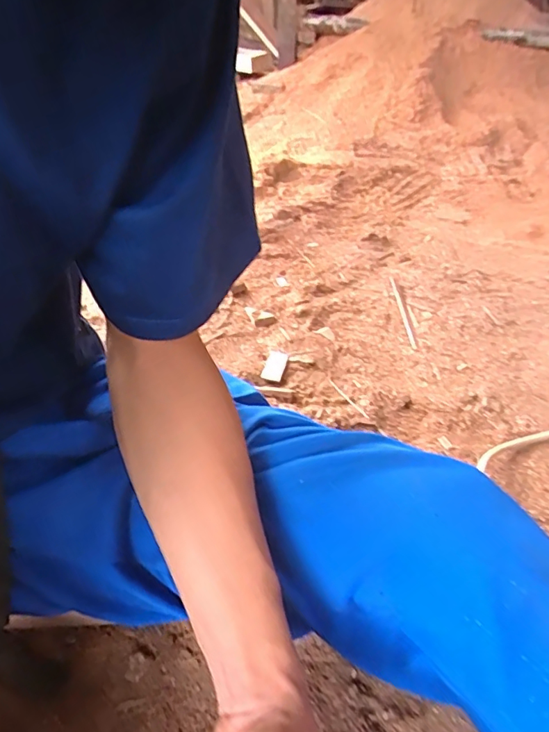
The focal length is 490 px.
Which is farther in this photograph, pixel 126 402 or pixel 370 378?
pixel 370 378

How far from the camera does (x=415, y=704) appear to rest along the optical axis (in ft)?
1.33

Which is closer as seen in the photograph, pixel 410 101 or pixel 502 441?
pixel 502 441

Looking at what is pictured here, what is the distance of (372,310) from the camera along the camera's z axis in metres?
0.87

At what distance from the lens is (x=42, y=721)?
1.274 feet

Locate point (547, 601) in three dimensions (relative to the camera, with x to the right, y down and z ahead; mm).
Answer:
(175, 151, 315)

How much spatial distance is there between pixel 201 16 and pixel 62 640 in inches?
18.53

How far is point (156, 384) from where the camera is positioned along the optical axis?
32.8cm

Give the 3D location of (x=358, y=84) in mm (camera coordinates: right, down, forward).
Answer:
(334, -1116, 1946)

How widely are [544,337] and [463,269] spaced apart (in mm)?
219

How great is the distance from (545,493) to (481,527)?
309mm

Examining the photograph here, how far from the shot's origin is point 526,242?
3.877ft

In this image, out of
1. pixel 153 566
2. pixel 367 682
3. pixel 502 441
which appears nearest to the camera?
pixel 153 566

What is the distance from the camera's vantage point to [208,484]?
31.0cm

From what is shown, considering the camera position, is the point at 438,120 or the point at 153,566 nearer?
the point at 153,566

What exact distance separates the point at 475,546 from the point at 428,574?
3.6 cm

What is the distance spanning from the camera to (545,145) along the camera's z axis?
5.436ft

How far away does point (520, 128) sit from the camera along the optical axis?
5.789ft

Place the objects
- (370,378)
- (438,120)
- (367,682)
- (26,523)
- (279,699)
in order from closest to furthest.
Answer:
(279,699) → (26,523) → (367,682) → (370,378) → (438,120)

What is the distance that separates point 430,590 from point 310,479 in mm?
106

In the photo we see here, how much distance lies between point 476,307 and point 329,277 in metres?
0.28

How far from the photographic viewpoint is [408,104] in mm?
1776

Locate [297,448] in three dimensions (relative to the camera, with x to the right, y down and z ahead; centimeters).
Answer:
(1.8, 6.2, 37.2)
